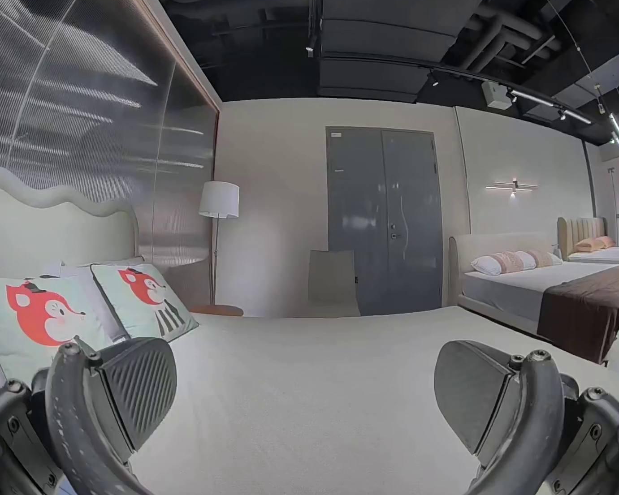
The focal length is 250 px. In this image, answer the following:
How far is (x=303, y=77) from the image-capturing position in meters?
2.883

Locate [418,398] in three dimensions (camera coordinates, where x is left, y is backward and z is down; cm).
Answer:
(-28.3, -56.1, 40.3)

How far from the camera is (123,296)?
2.657 feet

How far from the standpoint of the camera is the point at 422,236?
116.10 inches

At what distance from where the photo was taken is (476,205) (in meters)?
2.902

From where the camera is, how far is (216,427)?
0.462 m

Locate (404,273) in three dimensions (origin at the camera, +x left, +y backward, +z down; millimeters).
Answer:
(-1149, -2957, 330)

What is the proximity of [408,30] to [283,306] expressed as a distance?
3137 millimetres

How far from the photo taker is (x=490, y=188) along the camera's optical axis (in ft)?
9.509

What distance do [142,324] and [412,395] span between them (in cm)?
93.0

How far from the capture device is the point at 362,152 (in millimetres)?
2910

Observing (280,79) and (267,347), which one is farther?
(280,79)

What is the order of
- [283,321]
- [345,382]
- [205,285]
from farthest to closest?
[205,285], [283,321], [345,382]

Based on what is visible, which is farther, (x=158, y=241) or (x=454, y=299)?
(x=454, y=299)

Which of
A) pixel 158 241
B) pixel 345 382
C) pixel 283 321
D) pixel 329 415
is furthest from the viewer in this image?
pixel 158 241

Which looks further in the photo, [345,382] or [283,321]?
[283,321]

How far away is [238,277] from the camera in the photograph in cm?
284.1

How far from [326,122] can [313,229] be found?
135.5 centimetres

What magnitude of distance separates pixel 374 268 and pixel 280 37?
335.3 centimetres

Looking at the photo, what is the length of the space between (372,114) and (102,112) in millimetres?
2925

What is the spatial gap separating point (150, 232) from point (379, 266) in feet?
7.909

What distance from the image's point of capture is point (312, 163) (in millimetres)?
2899

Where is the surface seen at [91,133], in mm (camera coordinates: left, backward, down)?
(1177, -938, -575)
